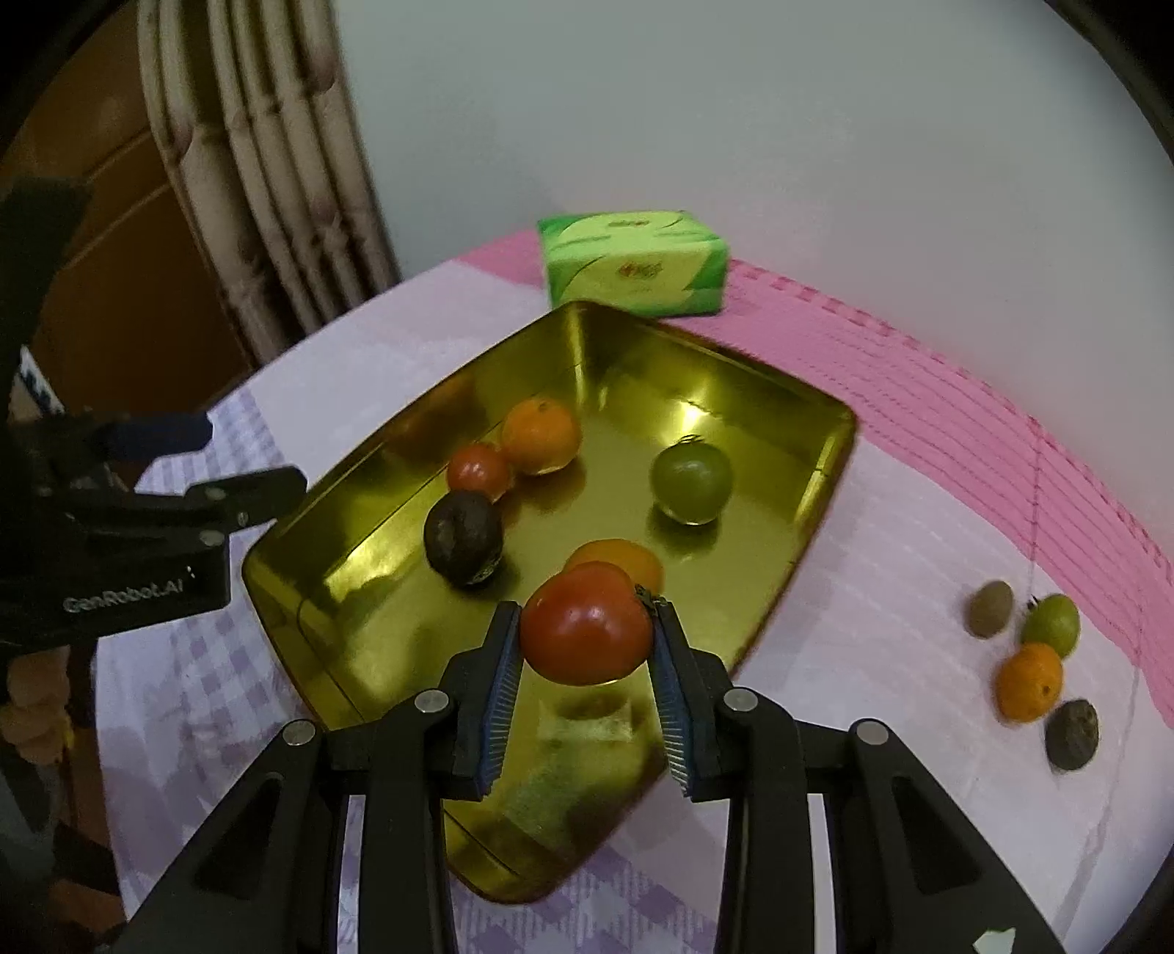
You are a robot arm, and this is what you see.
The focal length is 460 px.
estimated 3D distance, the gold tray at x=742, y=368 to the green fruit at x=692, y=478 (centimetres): 7.0
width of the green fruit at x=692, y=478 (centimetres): 3.6
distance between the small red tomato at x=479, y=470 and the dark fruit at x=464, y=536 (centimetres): 3.7
